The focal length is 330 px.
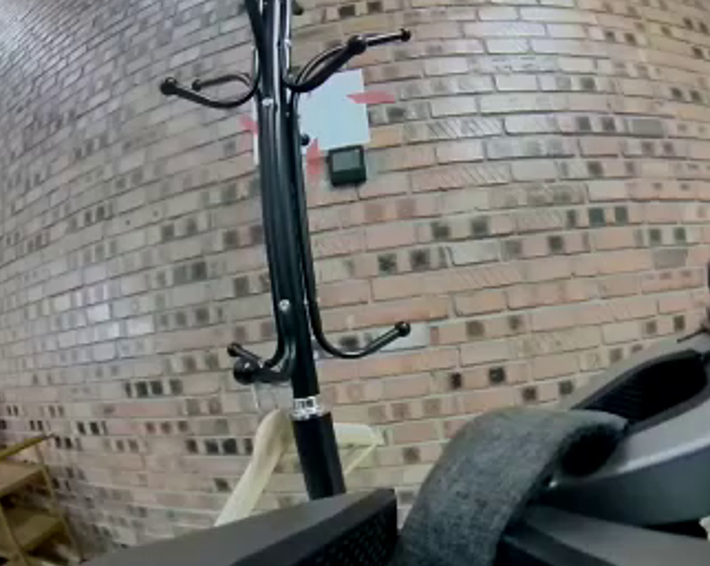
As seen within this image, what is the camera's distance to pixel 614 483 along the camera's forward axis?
0.209ft

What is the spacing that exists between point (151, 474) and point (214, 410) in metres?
0.360

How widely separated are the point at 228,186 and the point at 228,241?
14.0 centimetres

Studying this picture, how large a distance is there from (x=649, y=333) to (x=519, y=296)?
372mm

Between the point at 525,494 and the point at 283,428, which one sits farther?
the point at 283,428

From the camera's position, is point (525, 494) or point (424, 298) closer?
point (525, 494)

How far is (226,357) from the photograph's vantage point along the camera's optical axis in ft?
2.713

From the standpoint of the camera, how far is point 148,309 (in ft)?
2.871

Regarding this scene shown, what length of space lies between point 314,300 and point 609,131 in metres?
0.833

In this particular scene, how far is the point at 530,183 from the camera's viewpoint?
2.291 feet

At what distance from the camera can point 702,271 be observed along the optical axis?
1.958 ft

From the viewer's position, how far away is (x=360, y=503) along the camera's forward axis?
0.293ft

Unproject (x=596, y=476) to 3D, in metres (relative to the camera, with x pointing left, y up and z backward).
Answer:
(-0.066, -0.054, -0.068)

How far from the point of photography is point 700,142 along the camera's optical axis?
0.604 meters

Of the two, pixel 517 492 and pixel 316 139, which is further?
pixel 316 139

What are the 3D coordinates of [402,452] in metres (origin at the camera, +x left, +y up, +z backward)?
(-0.106, -0.412, -0.733)

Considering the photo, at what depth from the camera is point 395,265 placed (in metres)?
0.751

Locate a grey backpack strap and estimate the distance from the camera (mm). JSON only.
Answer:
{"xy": [466, 527], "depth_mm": 71}
